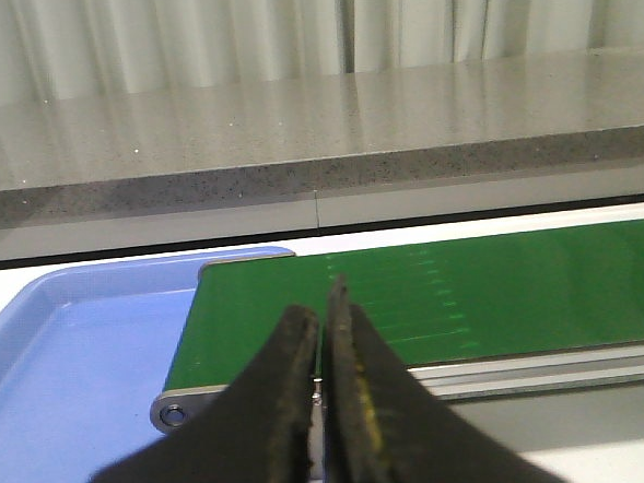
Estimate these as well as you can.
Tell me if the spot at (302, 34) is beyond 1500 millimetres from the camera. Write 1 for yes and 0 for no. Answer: 0
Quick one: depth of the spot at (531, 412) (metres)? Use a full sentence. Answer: The camera sees the spot at (531, 412) at a depth of 0.360 metres.
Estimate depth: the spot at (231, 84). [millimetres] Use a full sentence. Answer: In this image, the depth of the spot at (231, 84) is roughly 1127 millimetres.
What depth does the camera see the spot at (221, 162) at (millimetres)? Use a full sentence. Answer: The camera is separated from the spot at (221, 162) by 615 millimetres.
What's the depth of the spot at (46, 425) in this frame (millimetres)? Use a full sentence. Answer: The distance from the camera to the spot at (46, 425) is 387 millimetres.
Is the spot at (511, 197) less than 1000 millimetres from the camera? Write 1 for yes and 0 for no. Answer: 1
